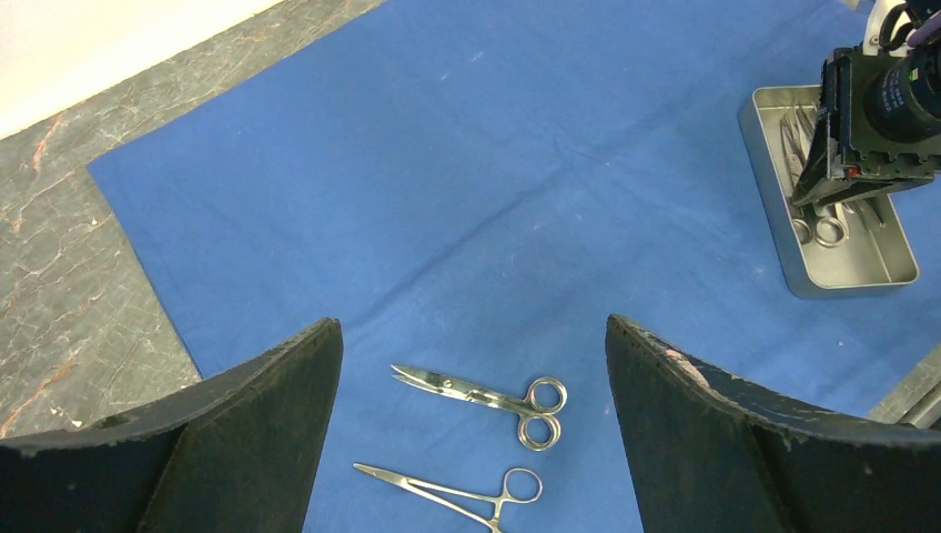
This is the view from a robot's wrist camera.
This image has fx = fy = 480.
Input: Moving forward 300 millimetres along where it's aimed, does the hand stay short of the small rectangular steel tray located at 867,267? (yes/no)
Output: no
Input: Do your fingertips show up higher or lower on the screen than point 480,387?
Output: higher
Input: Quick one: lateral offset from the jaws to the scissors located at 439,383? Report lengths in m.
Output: 0.027 left
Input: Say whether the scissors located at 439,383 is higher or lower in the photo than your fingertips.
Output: lower
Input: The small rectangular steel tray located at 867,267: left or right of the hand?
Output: right
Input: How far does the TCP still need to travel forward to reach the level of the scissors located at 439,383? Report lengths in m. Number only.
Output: 0.089
